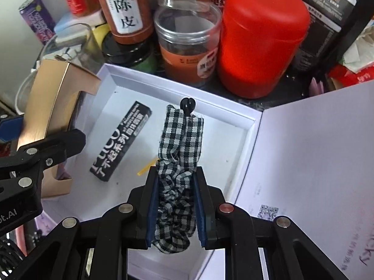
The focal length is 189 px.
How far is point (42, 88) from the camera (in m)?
0.11
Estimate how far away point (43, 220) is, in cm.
20.5
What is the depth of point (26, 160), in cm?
7.3
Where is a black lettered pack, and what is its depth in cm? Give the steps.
Location: (121, 141)
Edges: (111, 135), (129, 147)
Apparent size = sqrt((129 - 111)^2 + (147 - 135)^2) = 22 px
True size ≈ 2.9 cm
Distance from the camera = focal length * true size / apparent size = 189 * 2.9 / 22 = 24.9 cm
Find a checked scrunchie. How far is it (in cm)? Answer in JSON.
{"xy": [180, 145], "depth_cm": 10.9}
